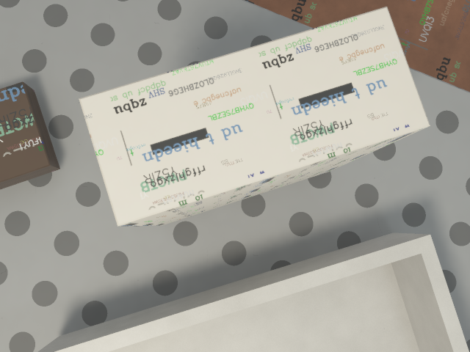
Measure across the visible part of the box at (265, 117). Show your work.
Real span ≈ 15.2 cm
Opposite edges: (99, 168), (410, 73)
Span in the image = √((410 − 99)² + (168 − 73)²) = 325 px
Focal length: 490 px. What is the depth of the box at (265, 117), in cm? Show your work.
Depth = focal length × real span ÷ span in the image = 490 × 15.2 ÷ 325 = 22.9 cm
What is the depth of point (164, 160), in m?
0.226
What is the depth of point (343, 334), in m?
0.422
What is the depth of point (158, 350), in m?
0.414
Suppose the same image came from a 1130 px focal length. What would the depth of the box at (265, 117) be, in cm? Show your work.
Depth = focal length × real span ÷ span in the image = 1130 × 15.2 ÷ 325 = 52.8 cm
